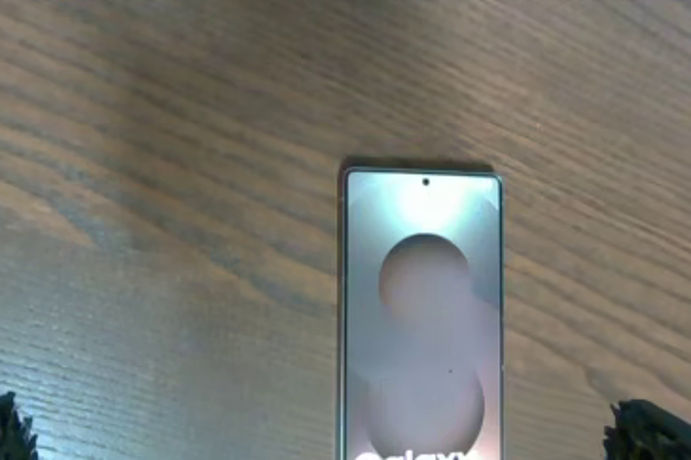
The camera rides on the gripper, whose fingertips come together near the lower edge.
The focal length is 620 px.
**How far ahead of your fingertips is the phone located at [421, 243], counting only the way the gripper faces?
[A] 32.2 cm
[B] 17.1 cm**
B

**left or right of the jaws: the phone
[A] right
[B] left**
A

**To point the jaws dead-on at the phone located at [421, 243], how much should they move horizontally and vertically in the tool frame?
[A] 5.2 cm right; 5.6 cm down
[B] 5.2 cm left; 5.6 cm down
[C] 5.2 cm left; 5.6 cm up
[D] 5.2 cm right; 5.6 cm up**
A

